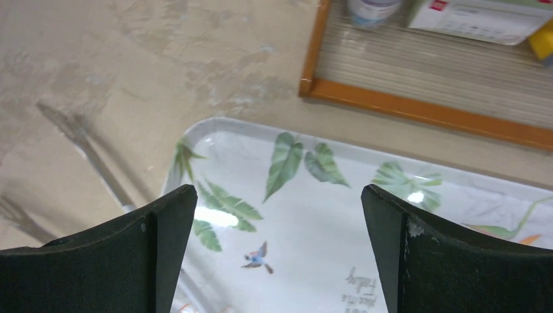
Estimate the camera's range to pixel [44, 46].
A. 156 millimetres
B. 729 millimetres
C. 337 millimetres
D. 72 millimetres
C
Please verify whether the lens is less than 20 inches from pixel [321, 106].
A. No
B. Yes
B
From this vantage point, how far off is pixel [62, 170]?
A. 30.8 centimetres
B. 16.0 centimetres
A
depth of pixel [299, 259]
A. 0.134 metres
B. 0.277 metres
B
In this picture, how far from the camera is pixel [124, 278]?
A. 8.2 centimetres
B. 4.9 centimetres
A
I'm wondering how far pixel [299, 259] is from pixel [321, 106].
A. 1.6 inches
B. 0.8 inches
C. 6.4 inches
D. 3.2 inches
C
